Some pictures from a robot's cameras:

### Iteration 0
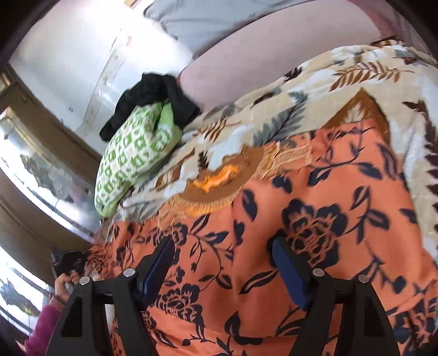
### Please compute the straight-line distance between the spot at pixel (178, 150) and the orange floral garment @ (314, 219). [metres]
0.439

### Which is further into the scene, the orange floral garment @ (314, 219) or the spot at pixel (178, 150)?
spot at pixel (178, 150)

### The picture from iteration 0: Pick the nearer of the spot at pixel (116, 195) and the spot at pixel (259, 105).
spot at pixel (259, 105)


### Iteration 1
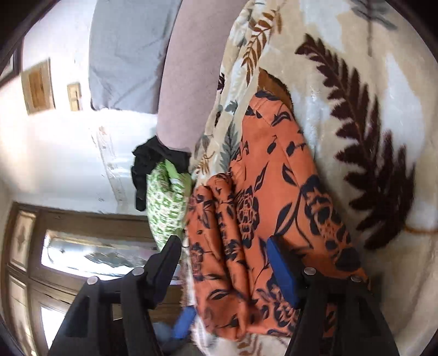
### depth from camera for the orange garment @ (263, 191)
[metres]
0.160

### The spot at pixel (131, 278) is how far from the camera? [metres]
0.067

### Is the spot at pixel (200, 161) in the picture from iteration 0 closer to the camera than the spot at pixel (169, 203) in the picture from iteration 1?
Yes

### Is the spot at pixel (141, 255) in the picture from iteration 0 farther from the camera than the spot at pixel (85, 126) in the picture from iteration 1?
No

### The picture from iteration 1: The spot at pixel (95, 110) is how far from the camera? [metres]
0.565

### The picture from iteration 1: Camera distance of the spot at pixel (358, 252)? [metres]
0.085

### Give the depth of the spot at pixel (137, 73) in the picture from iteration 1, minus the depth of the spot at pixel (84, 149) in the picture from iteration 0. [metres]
-0.474

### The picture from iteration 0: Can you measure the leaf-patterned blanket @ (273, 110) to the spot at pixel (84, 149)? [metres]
1.273

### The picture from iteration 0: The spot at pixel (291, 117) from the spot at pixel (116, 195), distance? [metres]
0.599

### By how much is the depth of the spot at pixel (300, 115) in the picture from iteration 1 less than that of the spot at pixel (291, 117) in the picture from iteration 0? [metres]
0.083

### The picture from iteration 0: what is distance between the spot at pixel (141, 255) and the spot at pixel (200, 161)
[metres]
0.214

